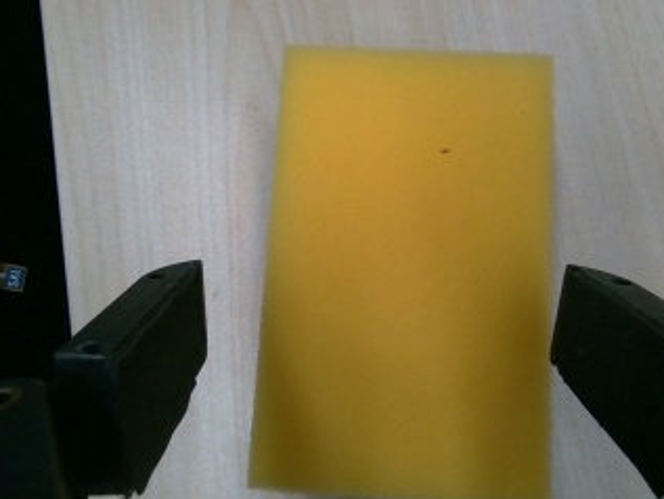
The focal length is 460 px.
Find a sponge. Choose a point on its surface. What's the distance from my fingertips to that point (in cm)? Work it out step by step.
Where the fingertips would meet: at (370, 277), depth ≈ 11.2 cm
Sponge: at (409, 269), depth ≈ 10.9 cm
Forward = object depth - fingertip depth = 10.9 - 11.2 = -0.3 cm
Right of the fingertips ≈ 0.9 cm
Down from the fingertips ≈ -0.2 cm
Distance = √(forward² + right² + down²) = √((-0.3)² + 0.9² + (-0.2)²) = 1.0 cm
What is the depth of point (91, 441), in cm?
6.3
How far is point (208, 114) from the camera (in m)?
0.153
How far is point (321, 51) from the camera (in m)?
0.117
